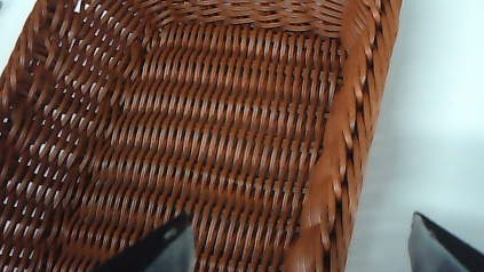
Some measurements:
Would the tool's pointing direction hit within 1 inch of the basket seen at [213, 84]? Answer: No.
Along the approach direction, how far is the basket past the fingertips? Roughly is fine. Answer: 7 inches.
